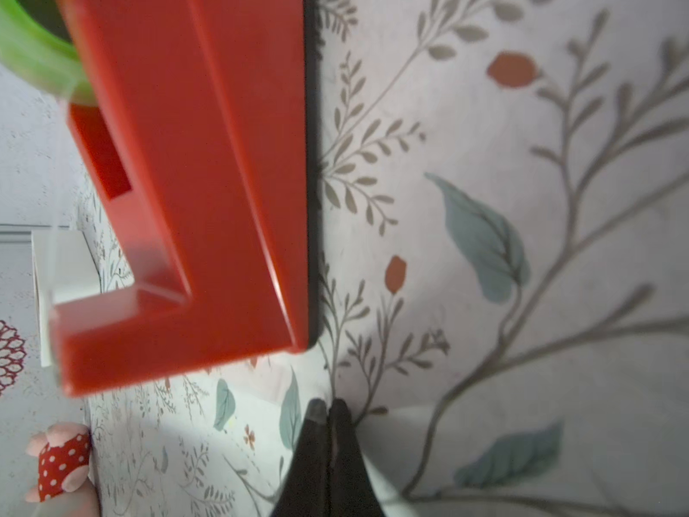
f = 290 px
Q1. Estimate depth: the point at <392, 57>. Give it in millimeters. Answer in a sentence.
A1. The point at <392, 57> has a depth from the camera of 80 millimeters.

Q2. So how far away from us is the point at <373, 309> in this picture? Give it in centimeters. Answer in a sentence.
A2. The depth of the point at <373, 309> is 9.0 centimeters.

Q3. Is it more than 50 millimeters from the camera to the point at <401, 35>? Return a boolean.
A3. true

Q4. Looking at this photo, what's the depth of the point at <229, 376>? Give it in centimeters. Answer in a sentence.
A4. The point at <229, 376> is at a depth of 15.3 centimeters.

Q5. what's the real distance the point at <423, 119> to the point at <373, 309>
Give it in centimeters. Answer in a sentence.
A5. Taking depth into account, the point at <423, 119> and the point at <373, 309> are 5.2 centimeters apart.

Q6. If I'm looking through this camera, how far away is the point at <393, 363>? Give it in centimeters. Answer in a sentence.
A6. The point at <393, 363> appears at a camera distance of 8.7 centimeters.

